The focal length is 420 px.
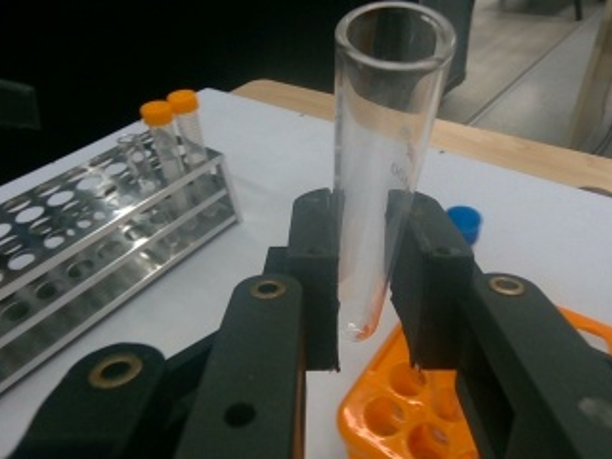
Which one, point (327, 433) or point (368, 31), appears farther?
point (327, 433)

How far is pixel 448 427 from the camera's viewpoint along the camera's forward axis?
7.20 inches

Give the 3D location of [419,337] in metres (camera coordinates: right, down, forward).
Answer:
(0.022, 0.021, 0.080)

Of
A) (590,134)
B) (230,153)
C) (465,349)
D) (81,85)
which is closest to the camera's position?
(465,349)

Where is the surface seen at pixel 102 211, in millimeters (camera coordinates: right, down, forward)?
(-146, -13, 308)

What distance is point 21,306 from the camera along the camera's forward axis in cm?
29.1

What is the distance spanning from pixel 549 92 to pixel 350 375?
7.219 ft

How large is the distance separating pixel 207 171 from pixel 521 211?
274mm

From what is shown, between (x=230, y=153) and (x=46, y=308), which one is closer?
(x=46, y=308)

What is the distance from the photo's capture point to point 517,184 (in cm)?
38.1

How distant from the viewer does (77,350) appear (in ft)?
1.008

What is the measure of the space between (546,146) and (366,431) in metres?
0.414

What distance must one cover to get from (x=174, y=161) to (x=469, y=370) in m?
0.291

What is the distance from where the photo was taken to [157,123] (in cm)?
30.0

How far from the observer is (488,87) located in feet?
6.844

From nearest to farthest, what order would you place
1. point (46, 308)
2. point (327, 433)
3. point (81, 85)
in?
point (327, 433) → point (46, 308) → point (81, 85)

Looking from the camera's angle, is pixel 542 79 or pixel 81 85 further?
pixel 542 79

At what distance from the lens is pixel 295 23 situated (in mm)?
1120

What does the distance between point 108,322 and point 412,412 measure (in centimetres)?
24.0

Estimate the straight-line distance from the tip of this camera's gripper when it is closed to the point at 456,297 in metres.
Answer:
0.037

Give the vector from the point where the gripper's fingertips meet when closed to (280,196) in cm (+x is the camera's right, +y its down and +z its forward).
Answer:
(-4.1, -4.0, 30.5)

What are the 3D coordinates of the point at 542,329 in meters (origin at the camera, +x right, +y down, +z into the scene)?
(0.036, 0.015, 0.060)

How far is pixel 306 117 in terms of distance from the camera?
540mm

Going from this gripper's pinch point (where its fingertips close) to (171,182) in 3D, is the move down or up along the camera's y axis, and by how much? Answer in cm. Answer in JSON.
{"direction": "up", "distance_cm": 4.2}

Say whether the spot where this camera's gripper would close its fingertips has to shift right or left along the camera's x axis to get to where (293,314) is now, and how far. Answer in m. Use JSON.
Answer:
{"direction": "left", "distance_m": 0.018}

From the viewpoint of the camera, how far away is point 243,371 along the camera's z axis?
54 millimetres

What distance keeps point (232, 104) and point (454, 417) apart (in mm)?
523
